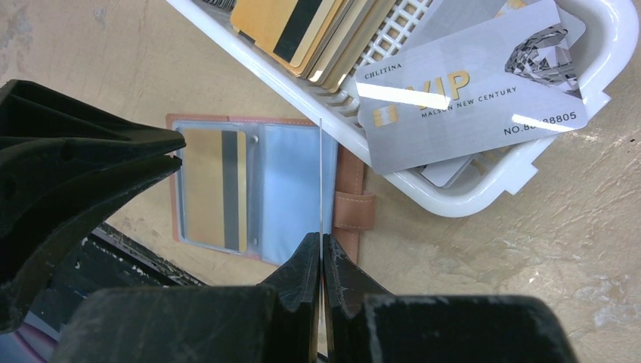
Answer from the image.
closest between the point at (605, 97) and the point at (388, 286) ... The point at (605, 97).
the point at (465, 282) farther than the point at (484, 55) by ... 5.3 cm.
d_depth(the point at (165, 26), the point at (555, 158)) ... 8.2 cm.
the point at (194, 60) range from camera ... 24.1 cm.
the point at (555, 158) distance from the point at (605, 97) ... 4.8 cm.
Euclidean distance the point at (465, 282) to the point at (388, 286) ... 4.7 cm.
true distance the point at (165, 26) to the point at (194, 60) ... 3.9 cm.
